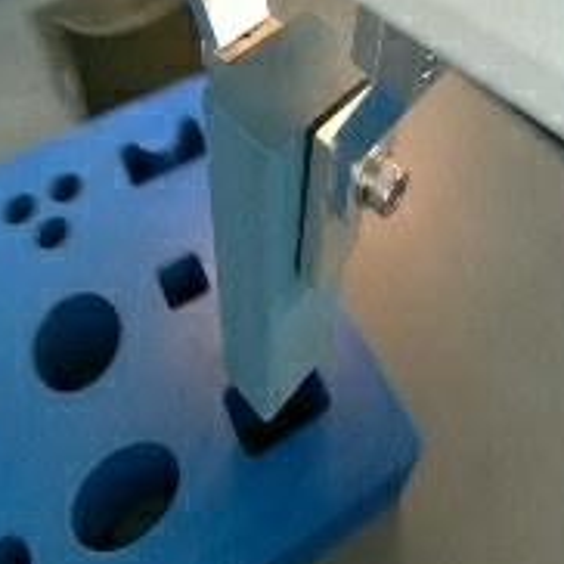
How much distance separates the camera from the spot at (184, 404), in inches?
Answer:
Approx. 8.4 in
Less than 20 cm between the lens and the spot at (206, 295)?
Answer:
No
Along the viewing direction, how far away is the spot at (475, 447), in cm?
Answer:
Approx. 26.1 cm
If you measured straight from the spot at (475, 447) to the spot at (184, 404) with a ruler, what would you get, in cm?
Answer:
Approx. 15.6 cm
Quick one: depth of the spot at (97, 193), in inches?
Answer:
Approx. 10.8 in
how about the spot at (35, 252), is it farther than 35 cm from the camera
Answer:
No
